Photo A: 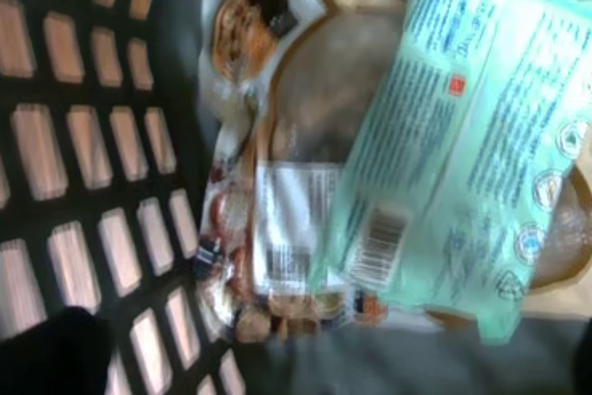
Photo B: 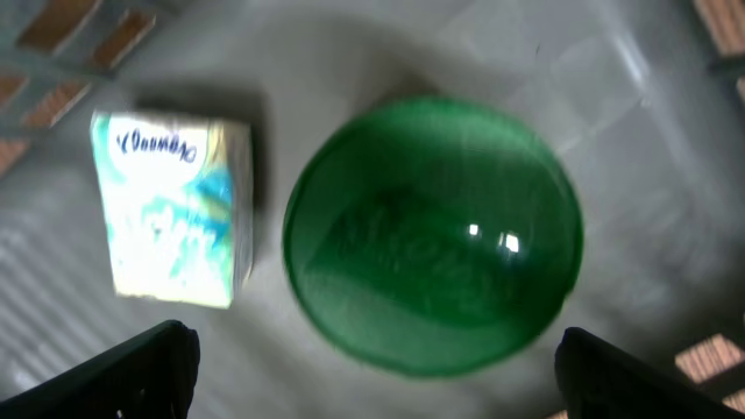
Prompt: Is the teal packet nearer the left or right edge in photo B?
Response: left

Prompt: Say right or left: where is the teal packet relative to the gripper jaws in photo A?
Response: right

